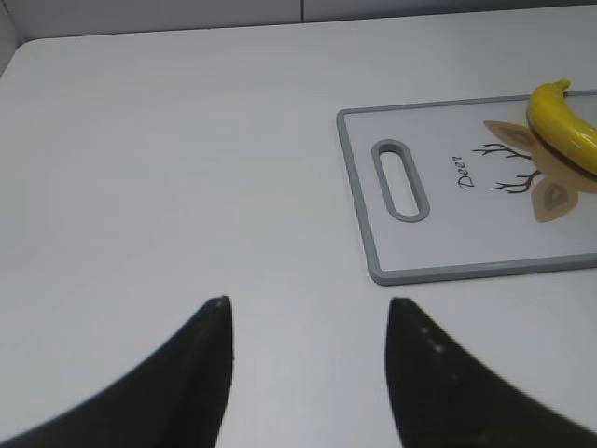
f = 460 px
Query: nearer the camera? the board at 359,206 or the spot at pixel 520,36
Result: The board at 359,206.
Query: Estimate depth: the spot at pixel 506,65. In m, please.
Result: 0.579 m.
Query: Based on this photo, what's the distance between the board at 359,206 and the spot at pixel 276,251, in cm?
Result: 9.1 cm.
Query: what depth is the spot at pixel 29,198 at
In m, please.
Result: 0.453 m.
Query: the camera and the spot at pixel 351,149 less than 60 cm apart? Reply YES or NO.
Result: YES.
